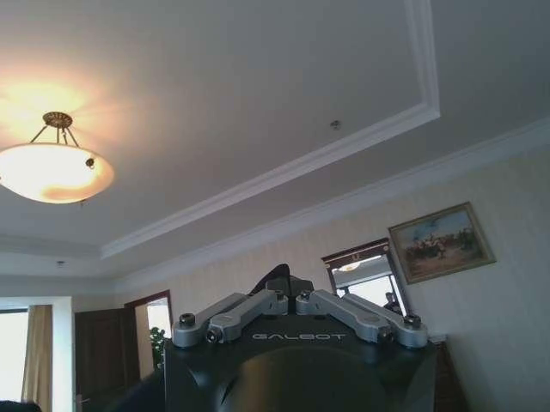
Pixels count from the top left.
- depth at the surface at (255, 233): 4.11m.
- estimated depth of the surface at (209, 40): 1.61m.
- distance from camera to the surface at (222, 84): 1.90m.
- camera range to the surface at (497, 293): 2.89m.
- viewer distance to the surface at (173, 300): 4.46m.
